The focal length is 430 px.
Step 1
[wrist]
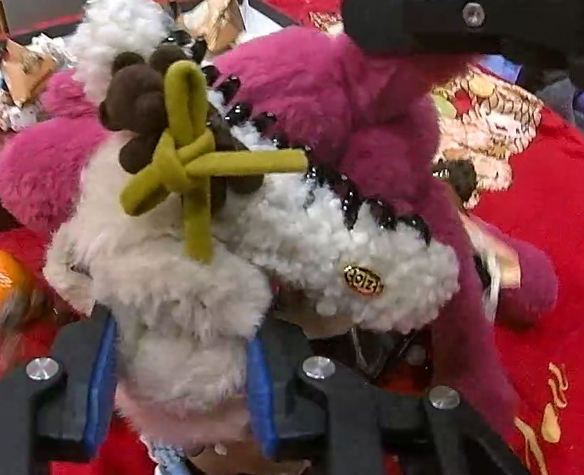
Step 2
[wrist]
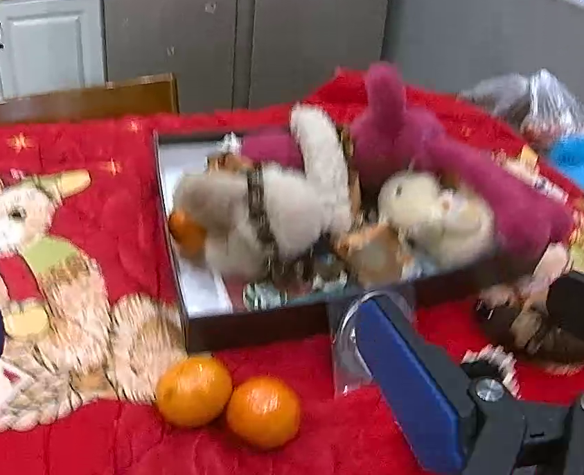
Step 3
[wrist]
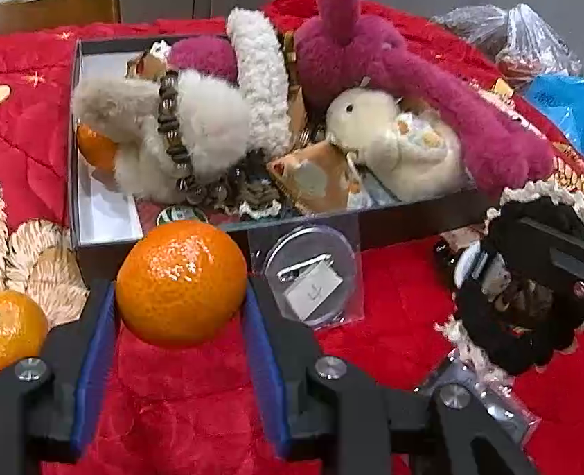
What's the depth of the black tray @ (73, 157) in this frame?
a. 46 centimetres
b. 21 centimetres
b.
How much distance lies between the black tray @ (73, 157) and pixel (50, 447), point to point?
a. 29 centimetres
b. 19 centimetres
b.
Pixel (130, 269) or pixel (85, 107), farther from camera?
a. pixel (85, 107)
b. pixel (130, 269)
a.
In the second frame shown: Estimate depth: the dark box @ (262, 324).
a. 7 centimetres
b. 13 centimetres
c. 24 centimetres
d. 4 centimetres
c.
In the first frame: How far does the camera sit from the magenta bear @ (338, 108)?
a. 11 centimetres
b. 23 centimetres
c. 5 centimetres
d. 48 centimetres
a.
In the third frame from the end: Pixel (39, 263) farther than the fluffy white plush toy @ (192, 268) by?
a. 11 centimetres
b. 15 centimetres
a.
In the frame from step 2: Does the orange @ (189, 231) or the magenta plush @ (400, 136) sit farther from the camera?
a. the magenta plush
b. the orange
a.
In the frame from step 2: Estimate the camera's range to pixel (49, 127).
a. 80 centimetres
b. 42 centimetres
b.
